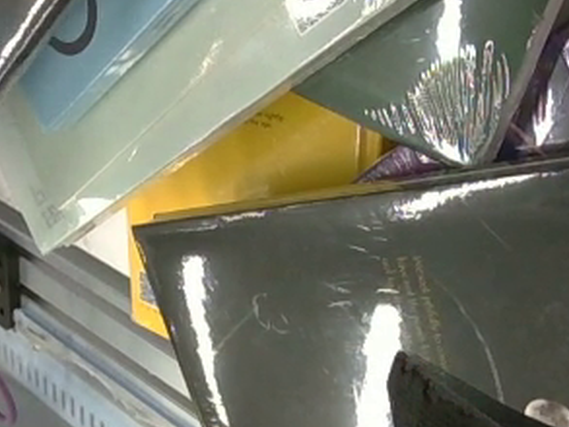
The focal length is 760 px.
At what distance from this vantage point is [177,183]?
358 mm

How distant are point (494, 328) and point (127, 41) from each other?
0.15 m

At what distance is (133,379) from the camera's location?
44.9 cm

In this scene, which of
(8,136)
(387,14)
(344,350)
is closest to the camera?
(387,14)

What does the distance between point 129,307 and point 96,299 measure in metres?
0.03

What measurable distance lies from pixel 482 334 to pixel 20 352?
0.41 metres

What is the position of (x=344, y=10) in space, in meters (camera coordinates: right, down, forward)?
(0.016, -0.056, 0.220)

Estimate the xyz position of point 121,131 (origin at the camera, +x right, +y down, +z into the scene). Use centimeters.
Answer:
(-6.2, -3.1, 28.7)

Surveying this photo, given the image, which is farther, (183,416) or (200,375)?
(183,416)

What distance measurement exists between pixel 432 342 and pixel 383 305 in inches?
0.73

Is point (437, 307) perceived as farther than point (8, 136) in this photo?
No

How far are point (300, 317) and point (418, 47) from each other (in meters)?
0.10

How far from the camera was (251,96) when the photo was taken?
24.7cm

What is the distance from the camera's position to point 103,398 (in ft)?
1.56

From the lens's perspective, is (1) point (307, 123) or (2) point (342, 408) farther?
(1) point (307, 123)

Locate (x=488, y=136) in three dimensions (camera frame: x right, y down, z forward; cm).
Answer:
(5.7, -2.1, 22.7)

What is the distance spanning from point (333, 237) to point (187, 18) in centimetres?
8.6

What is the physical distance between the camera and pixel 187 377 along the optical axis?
318 mm

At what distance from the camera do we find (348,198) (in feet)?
0.79

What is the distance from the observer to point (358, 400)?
265 mm

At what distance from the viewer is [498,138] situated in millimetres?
231

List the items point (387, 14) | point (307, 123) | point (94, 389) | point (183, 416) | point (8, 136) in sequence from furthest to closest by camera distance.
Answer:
point (94, 389), point (183, 416), point (8, 136), point (307, 123), point (387, 14)

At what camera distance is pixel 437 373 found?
5.32 inches
